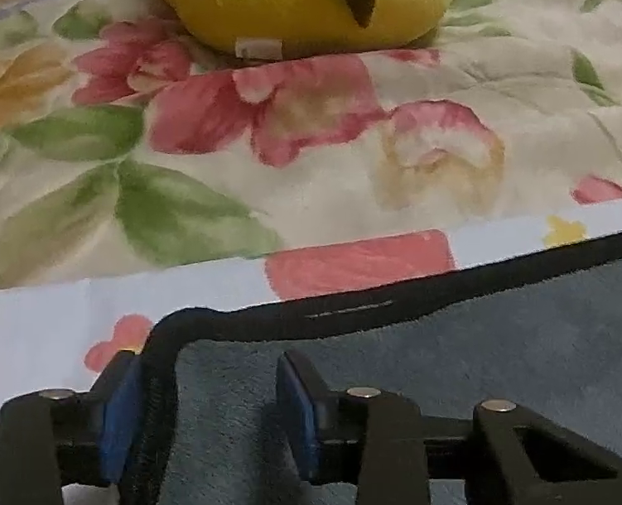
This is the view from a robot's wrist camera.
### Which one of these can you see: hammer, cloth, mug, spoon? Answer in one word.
Cloth

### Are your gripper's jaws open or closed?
Your gripper's jaws are open, with a gap between them.

### Does the dark grey towel located at (540, 338) lie beyond 20 in of the camera?
no

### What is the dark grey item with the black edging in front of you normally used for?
Wiping or drying things

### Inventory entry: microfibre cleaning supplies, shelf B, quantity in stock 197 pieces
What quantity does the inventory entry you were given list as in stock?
The entry lists 197 pieces in stock.

